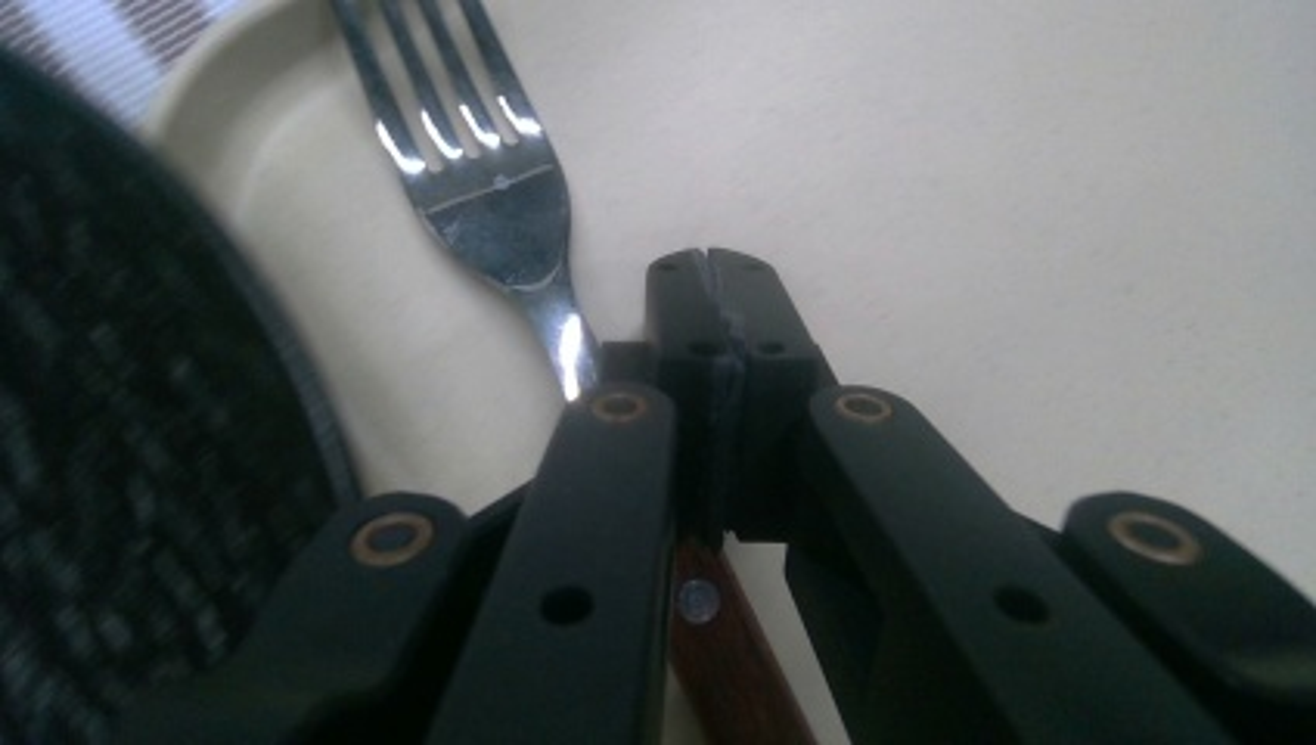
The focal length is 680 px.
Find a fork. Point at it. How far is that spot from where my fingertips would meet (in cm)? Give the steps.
Where the fingertips would meet: at (688, 343), depth ≈ 10.8 cm
Fork: at (491, 200), depth ≈ 11.1 cm
Ahead = object depth - fingertip depth = 11.1 - 10.8 = 0.3 cm
Right of the fingertips ≈ -3.2 cm
Down from the fingertips ≈ -2.4 cm
Straight-line distance = sqrt(ahead^2 + right^2 + down^2) = sqrt(0.3^2 + (-3.2)^2 + (-2.4)^2) = 4.0 cm
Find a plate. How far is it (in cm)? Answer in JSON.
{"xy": [1016, 181], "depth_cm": 12.3}
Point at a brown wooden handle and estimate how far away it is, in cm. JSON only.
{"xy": [724, 662], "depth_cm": 9.5}
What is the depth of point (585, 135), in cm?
11.6
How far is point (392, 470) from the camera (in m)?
0.105
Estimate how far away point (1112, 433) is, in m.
0.119
